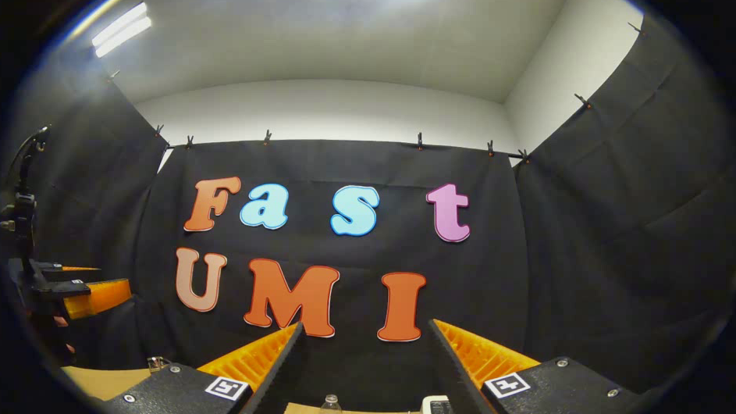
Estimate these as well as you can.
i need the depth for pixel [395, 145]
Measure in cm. 109 cm.
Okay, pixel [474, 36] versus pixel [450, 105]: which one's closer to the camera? Pixel [474, 36].
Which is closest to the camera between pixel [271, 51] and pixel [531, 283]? Pixel [531, 283].
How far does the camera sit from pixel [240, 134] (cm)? 196 cm.
